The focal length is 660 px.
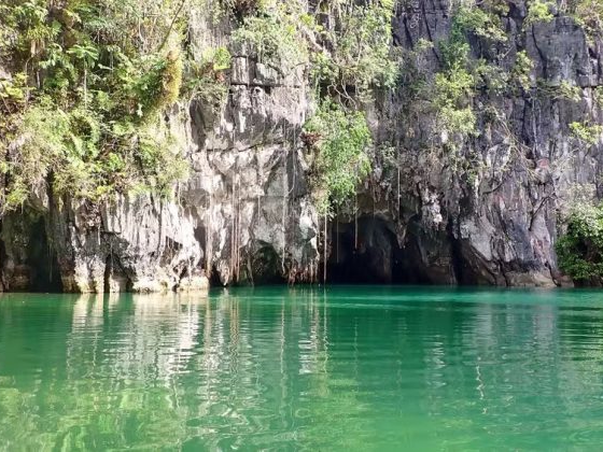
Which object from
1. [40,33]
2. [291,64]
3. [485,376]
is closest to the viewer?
[485,376]

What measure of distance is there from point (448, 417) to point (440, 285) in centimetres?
2347

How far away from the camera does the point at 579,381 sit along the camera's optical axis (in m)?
5.28

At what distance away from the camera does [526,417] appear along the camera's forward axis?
410cm

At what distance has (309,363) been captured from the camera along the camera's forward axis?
6.07m

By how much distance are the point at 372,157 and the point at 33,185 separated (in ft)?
41.5

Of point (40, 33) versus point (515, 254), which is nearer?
point (40, 33)

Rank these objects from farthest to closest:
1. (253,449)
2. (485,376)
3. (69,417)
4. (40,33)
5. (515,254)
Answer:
1. (515,254)
2. (40,33)
3. (485,376)
4. (69,417)
5. (253,449)

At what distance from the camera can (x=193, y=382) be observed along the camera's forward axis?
198 inches

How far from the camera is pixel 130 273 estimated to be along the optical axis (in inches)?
699

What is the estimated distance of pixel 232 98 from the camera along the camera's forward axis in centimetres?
2024

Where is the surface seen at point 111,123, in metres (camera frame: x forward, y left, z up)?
(17.29, 5.00, 2.71)

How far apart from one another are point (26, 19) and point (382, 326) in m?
12.9

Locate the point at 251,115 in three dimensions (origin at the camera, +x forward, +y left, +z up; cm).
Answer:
(2044, 156, 344)

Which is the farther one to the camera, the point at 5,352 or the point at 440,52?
the point at 440,52

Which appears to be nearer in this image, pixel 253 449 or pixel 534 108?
pixel 253 449

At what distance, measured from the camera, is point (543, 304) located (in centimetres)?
1485

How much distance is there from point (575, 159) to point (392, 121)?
7858 millimetres

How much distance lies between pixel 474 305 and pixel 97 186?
9715 millimetres

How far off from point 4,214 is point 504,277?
18204mm

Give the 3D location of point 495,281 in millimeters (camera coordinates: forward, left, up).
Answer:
(26184, -7761, -2214)

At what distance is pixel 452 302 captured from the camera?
590 inches

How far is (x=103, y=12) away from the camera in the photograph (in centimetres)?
1747
